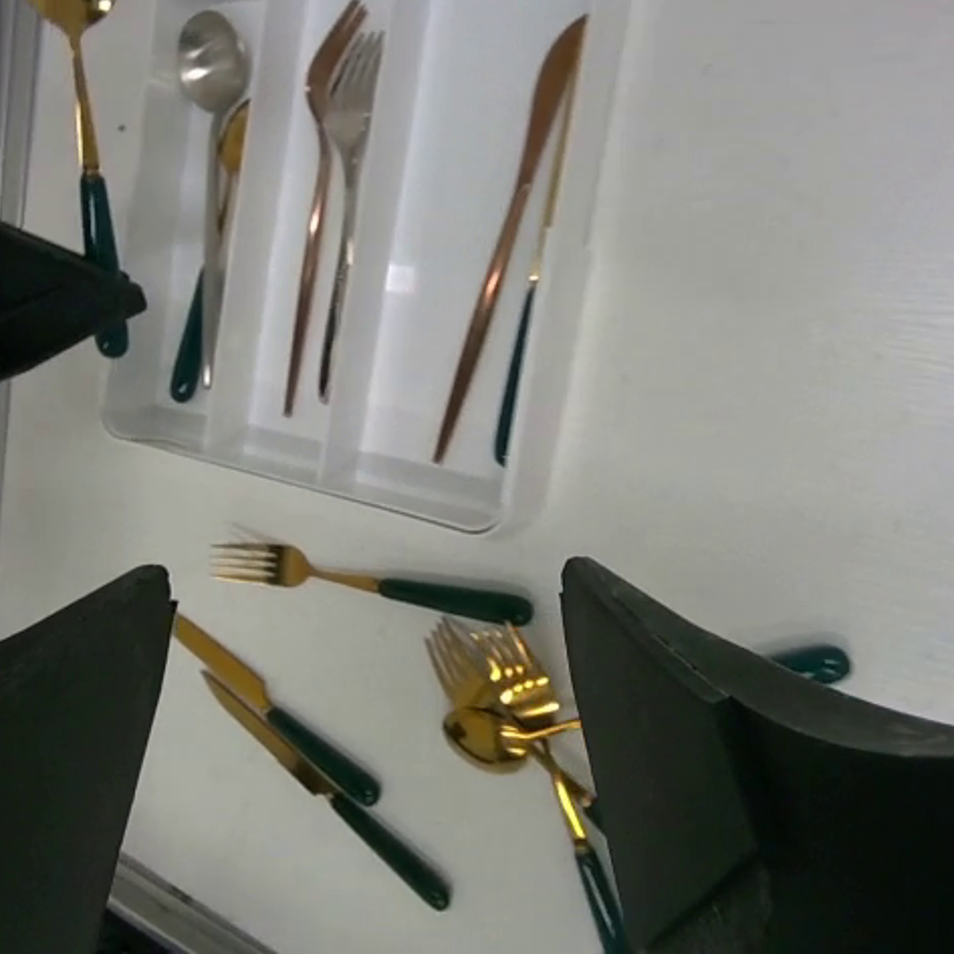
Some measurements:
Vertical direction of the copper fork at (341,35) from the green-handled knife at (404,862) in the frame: up
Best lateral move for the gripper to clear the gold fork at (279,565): right.
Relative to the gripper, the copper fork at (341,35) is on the left.
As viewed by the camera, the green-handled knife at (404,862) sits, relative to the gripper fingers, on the right.
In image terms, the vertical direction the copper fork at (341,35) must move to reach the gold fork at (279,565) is down.
